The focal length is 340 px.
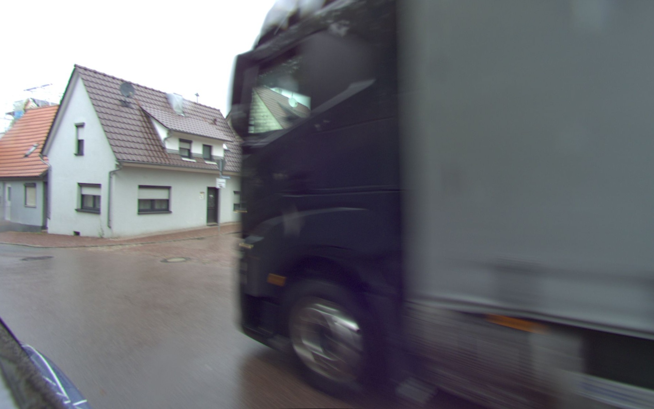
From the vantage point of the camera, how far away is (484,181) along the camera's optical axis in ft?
6.04

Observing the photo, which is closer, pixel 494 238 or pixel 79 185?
pixel 494 238

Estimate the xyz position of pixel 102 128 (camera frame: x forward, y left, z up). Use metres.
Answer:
(13.65, 8.80, 2.93)

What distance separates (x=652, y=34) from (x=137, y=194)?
52.8ft

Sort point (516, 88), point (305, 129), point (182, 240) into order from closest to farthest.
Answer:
point (516, 88), point (305, 129), point (182, 240)

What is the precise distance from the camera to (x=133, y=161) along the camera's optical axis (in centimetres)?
1374

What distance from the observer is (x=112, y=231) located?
13.7 meters

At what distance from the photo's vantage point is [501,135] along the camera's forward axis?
178cm

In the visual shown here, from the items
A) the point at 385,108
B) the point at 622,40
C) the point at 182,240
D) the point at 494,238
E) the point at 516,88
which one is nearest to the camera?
the point at 622,40

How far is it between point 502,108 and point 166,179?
1615 centimetres

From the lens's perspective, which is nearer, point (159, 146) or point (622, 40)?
point (622, 40)

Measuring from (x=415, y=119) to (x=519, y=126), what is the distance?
23.1 inches

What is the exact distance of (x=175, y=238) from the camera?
46.5ft

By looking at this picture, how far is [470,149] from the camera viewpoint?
1.85 metres

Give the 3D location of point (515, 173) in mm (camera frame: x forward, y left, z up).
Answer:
(1788, -1018, 152)

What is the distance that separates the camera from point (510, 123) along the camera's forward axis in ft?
5.69

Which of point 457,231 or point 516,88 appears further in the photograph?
point 457,231

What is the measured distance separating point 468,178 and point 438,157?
22 cm

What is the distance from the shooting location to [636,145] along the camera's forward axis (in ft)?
4.47

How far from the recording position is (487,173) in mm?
1825

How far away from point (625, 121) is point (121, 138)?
15971 mm

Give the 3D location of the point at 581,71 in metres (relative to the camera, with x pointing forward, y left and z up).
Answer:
(1.47, -1.12, 0.55)

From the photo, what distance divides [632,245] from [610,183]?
25 centimetres
